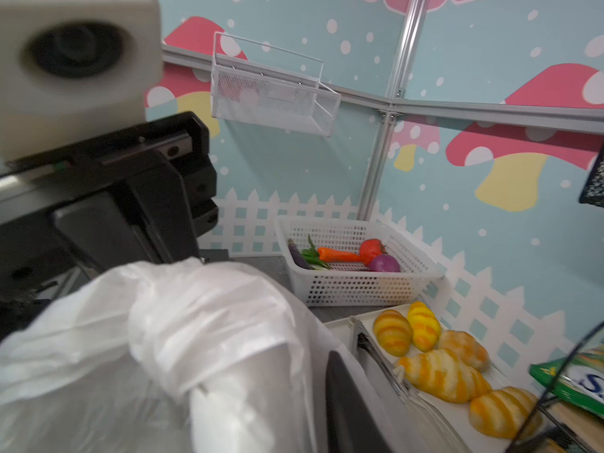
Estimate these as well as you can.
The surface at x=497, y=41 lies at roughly fifty-three centimetres from the camera.
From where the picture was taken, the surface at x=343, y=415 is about seven centimetres away.
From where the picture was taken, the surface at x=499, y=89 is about fifty-two centimetres away.
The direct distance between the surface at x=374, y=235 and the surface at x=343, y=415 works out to seventy-six centimetres.
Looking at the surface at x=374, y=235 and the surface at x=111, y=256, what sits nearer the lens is the surface at x=111, y=256.
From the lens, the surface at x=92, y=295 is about seven centimetres away.
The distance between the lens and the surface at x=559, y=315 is forty-four centimetres.
